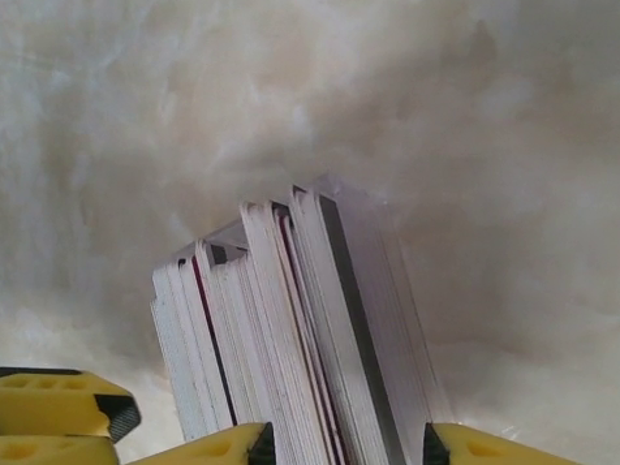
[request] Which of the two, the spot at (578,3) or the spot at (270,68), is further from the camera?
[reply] spot at (270,68)
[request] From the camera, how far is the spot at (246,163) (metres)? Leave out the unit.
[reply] 0.226
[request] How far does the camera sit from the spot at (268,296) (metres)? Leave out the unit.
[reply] 0.131
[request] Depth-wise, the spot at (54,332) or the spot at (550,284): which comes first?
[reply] spot at (550,284)
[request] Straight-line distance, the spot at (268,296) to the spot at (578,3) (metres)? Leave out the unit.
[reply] 0.123
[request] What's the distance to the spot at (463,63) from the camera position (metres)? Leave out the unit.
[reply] 0.168
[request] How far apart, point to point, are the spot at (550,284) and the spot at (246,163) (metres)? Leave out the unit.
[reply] 0.133
